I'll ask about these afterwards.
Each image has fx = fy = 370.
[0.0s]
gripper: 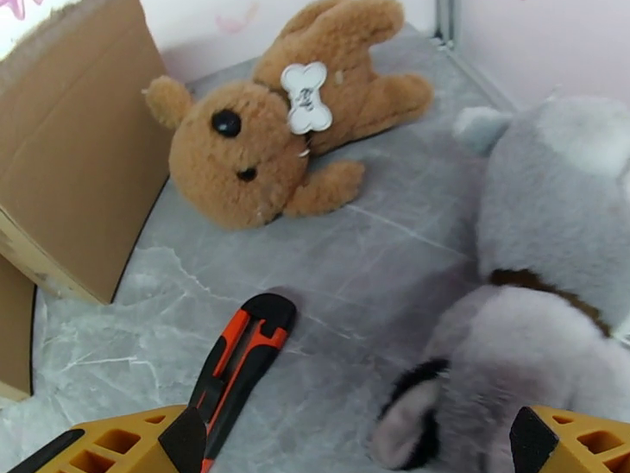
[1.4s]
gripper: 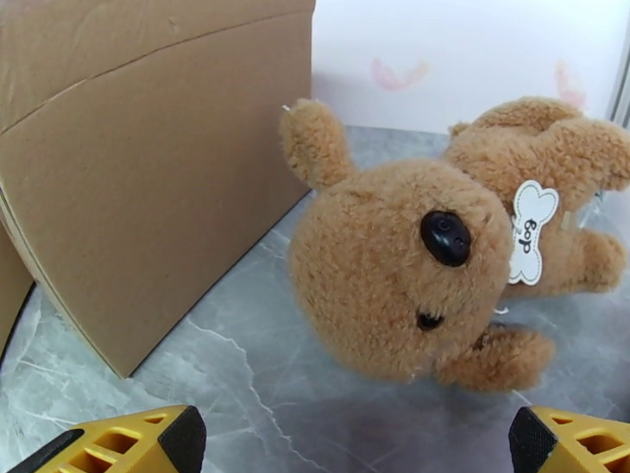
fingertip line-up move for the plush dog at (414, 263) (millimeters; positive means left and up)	[-19, 19]
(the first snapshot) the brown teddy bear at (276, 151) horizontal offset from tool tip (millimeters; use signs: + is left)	56
